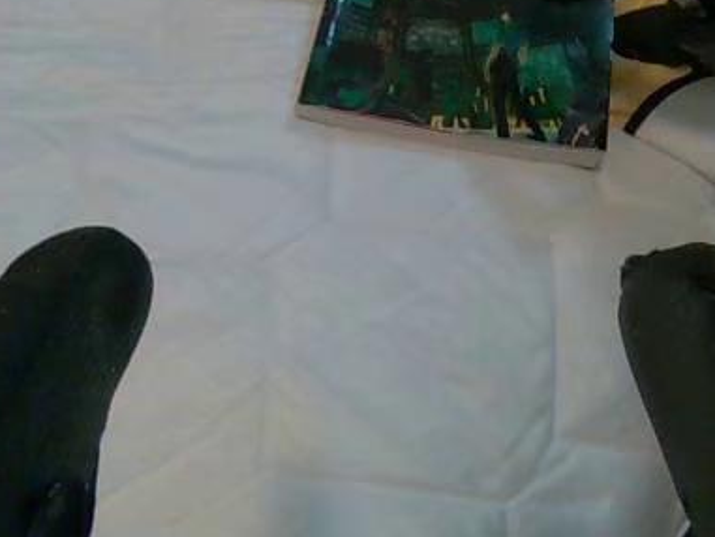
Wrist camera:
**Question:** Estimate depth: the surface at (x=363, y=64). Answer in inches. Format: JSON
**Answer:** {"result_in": 14.2}

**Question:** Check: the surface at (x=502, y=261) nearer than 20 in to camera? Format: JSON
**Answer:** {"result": true}

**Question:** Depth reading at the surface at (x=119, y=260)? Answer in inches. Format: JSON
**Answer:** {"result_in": 3.7}

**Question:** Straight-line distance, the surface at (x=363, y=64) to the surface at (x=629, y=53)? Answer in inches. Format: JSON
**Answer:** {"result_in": 4.9}

